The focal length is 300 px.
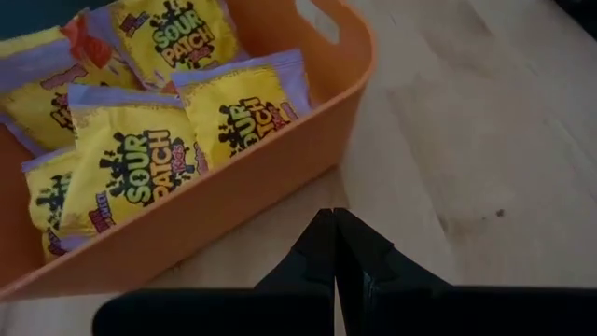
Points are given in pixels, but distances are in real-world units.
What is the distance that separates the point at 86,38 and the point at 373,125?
0.610 feet

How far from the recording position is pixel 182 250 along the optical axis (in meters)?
0.161

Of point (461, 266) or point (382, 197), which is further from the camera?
point (382, 197)

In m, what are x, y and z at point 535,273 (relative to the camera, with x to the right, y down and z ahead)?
(0.117, 0.052, 0.149)

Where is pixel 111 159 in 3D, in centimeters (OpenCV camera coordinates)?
(-9.1, -0.6, 14.5)

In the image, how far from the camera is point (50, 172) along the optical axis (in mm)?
153

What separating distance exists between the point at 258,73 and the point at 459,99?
0.450 ft

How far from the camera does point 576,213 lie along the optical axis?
15.9 centimetres

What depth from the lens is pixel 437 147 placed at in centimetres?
19.0

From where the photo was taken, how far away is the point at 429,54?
226 mm

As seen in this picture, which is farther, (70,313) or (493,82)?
(493,82)

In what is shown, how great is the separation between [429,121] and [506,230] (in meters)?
0.079

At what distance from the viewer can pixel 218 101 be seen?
151mm

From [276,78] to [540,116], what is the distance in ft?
0.550

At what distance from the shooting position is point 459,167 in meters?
0.181

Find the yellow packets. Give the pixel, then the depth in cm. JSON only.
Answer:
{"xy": [140, 168], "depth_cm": 14.5}

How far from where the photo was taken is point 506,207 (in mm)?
166
